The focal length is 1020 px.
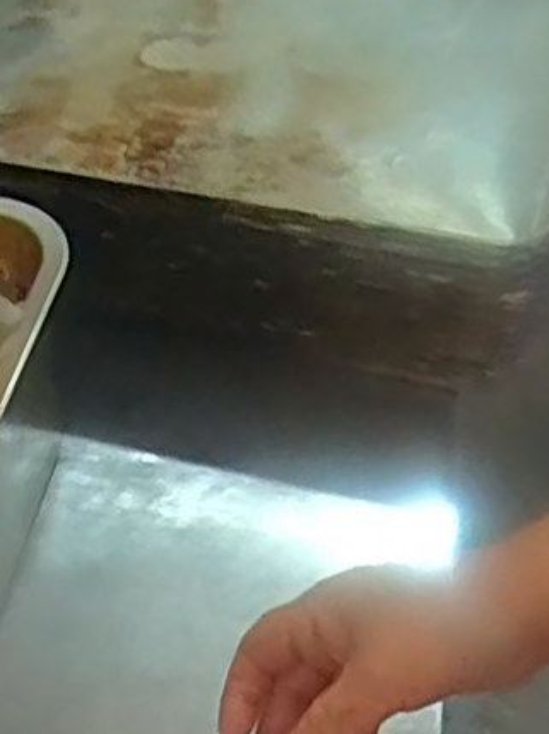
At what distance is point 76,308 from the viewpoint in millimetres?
689

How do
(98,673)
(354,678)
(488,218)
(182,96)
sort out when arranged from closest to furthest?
(354,678), (98,673), (488,218), (182,96)

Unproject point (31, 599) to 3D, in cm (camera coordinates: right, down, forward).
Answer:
(-13.9, 13.3, 56.1)

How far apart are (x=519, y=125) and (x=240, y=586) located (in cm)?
33.5

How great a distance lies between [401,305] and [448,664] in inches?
11.27

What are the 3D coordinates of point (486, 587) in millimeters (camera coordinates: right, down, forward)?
(76, 80, 366)

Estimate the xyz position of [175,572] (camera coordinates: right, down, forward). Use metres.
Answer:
(-0.057, 0.118, 0.575)

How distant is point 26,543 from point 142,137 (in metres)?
0.273

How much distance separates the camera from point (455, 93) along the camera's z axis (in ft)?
2.291

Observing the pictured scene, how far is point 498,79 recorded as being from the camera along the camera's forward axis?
722mm

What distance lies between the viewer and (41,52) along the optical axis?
2.461ft

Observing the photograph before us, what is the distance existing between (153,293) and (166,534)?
0.164 meters

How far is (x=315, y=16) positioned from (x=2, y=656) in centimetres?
49.4

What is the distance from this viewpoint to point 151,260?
64.4 centimetres

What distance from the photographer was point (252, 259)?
2.033ft

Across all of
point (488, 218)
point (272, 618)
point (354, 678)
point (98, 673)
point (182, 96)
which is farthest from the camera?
point (182, 96)

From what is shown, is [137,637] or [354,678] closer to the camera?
[354,678]

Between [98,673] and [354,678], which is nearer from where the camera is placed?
[354,678]

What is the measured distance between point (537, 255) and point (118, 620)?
11.93 inches

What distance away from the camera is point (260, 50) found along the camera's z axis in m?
0.739

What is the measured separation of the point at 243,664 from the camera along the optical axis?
1.332ft

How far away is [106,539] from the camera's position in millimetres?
586

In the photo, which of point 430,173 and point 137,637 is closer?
point 137,637
